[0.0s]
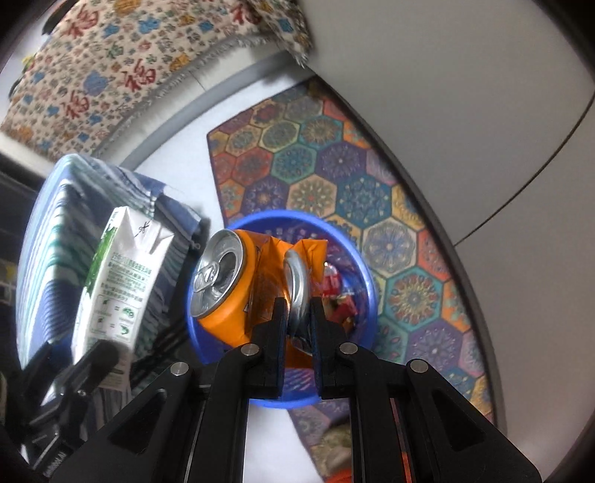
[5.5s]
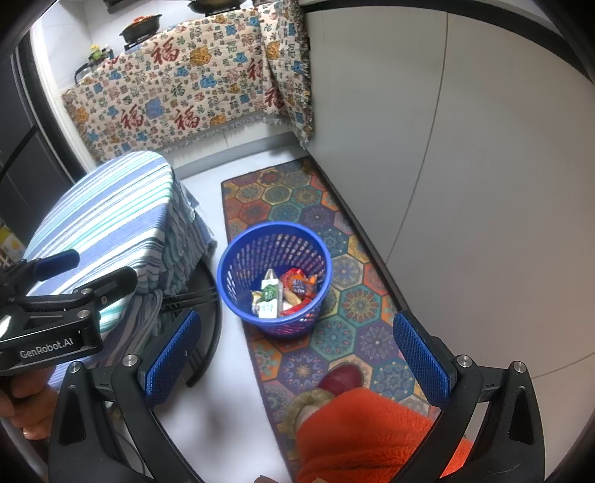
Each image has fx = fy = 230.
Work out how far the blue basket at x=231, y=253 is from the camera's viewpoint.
53.0 centimetres
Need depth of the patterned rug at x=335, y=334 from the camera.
62.2 centimetres
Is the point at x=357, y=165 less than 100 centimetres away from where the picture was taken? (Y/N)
Y
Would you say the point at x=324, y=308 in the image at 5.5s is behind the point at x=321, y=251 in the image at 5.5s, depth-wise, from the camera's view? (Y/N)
Y
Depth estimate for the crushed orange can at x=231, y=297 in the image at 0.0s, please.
10.1 centimetres
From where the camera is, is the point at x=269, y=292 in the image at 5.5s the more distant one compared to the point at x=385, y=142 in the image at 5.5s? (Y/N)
Y
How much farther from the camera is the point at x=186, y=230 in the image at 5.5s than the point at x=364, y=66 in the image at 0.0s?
21.4 centimetres
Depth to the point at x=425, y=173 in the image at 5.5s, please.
33.9 centimetres
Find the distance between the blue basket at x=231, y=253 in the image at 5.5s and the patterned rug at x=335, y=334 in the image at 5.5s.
37.2 centimetres
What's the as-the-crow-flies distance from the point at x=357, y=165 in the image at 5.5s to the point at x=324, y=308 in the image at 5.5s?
43.0 centimetres
